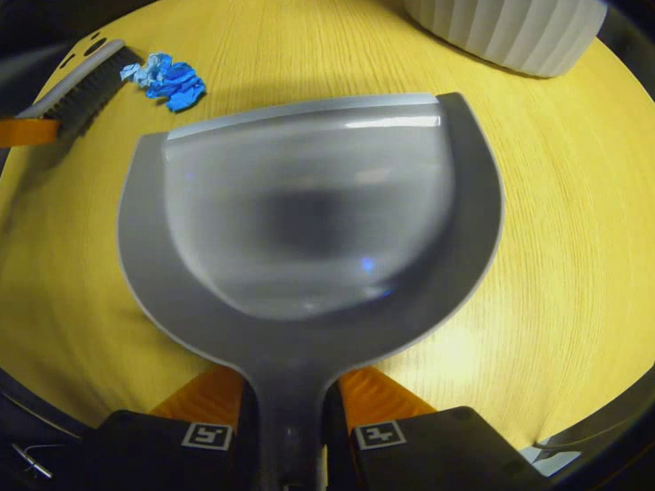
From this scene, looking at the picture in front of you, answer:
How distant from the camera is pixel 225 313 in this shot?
143mm

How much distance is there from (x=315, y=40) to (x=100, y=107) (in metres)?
0.234

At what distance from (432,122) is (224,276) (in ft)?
0.526

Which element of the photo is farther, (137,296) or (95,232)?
(95,232)

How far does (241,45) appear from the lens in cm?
18.7

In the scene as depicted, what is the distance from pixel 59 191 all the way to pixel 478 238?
0.341 m

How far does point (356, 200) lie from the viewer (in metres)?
0.153

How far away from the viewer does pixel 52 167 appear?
0.617 ft

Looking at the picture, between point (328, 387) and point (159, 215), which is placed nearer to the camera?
point (328, 387)

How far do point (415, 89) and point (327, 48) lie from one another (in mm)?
83

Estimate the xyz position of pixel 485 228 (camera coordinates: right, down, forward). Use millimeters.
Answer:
(75, -8, 121)

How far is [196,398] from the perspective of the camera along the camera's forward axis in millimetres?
87

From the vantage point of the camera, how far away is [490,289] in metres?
0.142

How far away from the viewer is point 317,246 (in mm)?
152

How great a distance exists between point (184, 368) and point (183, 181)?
0.452 feet

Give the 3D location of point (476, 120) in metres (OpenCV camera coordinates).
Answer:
(0.082, -0.072, 0.123)

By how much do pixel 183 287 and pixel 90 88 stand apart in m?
0.245

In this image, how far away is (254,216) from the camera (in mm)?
156

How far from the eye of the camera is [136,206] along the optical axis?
0.139 m

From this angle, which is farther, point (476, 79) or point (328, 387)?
point (476, 79)

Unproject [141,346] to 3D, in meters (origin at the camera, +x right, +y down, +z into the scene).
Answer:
(-0.123, 0.081, 0.153)
